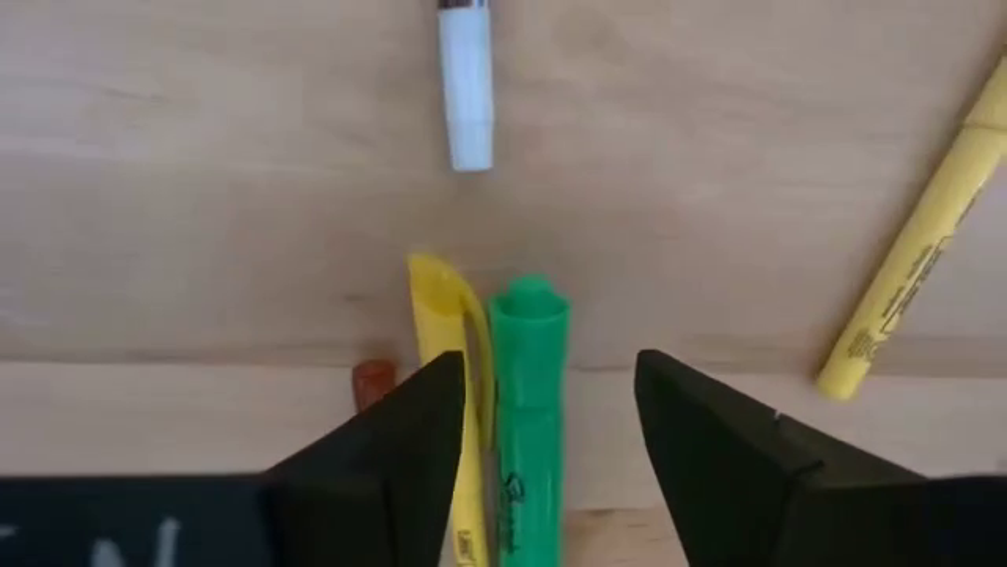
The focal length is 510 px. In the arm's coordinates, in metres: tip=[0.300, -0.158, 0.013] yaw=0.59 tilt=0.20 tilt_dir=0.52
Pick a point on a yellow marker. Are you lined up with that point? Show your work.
Yellow marker: at (444, 337)
Where the gripper would land: (545, 360)
Error right in the picture ≈ -0.022 m
Error up in the picture ≈ 0.005 m
Picture right, in the arm's axes = (cos(yaw), sin(yaw)) = (cos(0.59), sin(0.59)) = (0.831, 0.556)
Picture up, in the arm's axes = (-sin(yaw), cos(yaw)) = (-0.556, 0.831)
Move = error right × picture right + error up × picture up = -0.022 × (0.831, 0.556) + 0.005 × (-0.556, 0.831) = (-0.021, -0.008) m
Target = tip + move = (0.300, -0.158) + (-0.021, -0.008) = (0.279, -0.166) m
Distance to move = √((-0.021)² + (-0.008)²) = 0.022 m
Lined up (within 0.02 m)? 0.022 ≥ 0.02, so no
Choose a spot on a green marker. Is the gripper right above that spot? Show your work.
Green marker: at (527, 411)
Where the gripper would land: (545, 360)
Error right in the picture ≈ -0.003 m
Error up in the picture ≈ -0.014 m
Picture right, in the arm's axes = (cos(yaw), sin(yaw)) = (cos(0.59), sin(0.59)) = (0.831, 0.556)
Picture up, in the arm's axes = (-sin(yaw), cos(yaw)) = (-0.556, 0.831)
Move = error right × picture right + error up × picture up = -0.003 × (0.831, 0.556) + (-0.014) × (-0.556, 0.831) = (0.005, -0.013) m
Target = tip + move = (0.300, -0.158) + (0.005, -0.013) = (0.305, -0.171) m
Distance to move = √(0.005² + (-0.013)²) = 0.014 m
Lined up (within 0.02 m)? 0.014 < 0.02, so yes
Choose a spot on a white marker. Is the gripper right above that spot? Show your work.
White marker: at (464, 85)
Where the gripper would land: (545, 360)
Error right in the picture ≈ -0.015 m
Error up in the picture ≈ 0.059 m
Picture right, in the arm's axes = (cos(yaw), sin(yaw)) = (cos(0.59), sin(0.59)) = (0.831, 0.556)
Picture up, in the arm's axes = (-sin(yaw), cos(yaw)) = (-0.556, 0.831)
Move = error right × picture right + error up × picture up = -0.015 × (0.831, 0.556) + 0.059 × (-0.556, 0.831) = (-0.045, 0.041) m
Target = tip + move = (0.300, -0.158) + (-0.045, 0.041) = (0.255, -0.117) m
Distance to move = √((-0.045)² + 0.041²) = 0.061 m
Lined up (within 0.02 m)? 0.061 ≥ 0.02, so no
